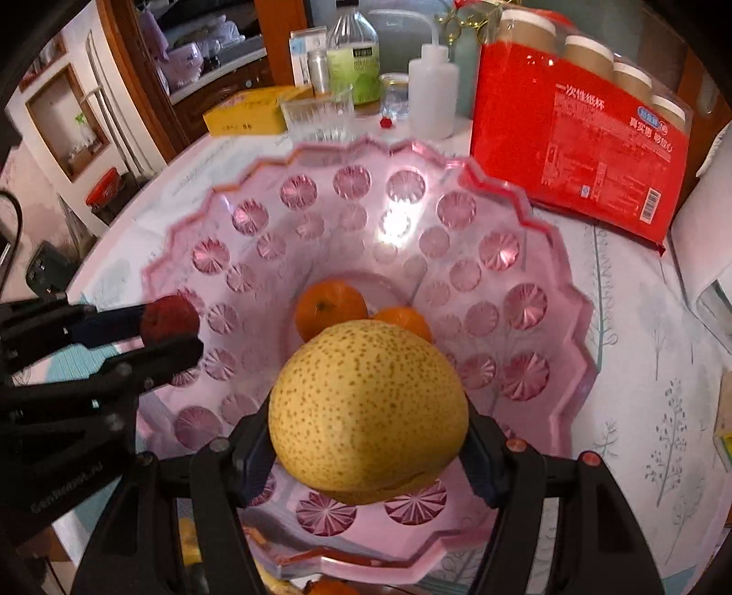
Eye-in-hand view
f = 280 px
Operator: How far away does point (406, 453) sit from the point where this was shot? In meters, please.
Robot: 0.066 meters
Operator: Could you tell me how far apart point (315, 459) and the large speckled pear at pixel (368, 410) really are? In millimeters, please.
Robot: 20 millimeters
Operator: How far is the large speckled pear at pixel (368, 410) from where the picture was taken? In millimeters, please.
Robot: 65 millimeters
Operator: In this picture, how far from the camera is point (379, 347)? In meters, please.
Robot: 0.075 meters
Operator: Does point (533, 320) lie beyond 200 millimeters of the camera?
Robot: No
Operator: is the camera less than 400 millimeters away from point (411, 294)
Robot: Yes
